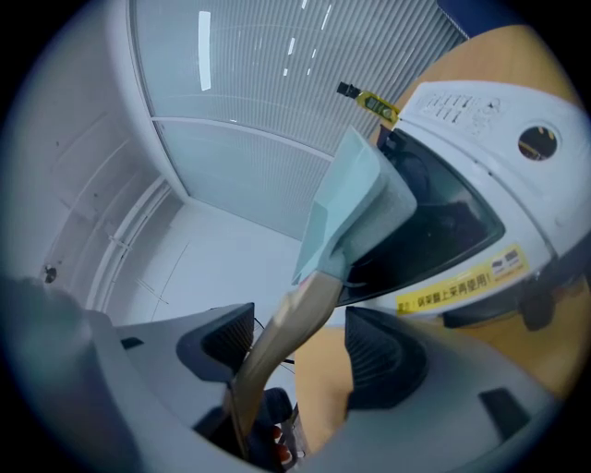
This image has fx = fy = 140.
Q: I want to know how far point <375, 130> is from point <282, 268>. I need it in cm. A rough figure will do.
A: 152 cm.
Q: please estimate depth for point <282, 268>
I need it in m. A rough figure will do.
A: 1.62 m.
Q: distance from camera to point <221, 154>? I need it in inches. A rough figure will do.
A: 36 in.
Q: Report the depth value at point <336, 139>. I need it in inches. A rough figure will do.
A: 25 in.
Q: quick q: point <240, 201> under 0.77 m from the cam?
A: No.
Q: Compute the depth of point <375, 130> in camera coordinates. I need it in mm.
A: 521 mm.
